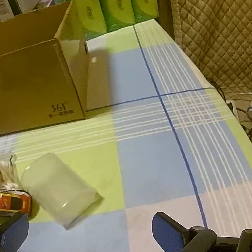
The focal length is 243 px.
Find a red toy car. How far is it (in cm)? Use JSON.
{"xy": [3, 201], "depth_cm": 24.4}
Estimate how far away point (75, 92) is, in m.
0.31
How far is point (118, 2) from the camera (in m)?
0.50
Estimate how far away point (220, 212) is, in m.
0.21
